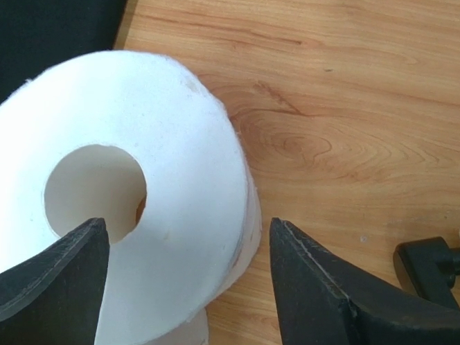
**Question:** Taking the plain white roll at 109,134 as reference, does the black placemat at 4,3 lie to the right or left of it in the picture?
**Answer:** left

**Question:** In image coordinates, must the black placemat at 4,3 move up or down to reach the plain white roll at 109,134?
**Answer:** down

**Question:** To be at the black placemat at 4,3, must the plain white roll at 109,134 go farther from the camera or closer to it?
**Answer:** farther

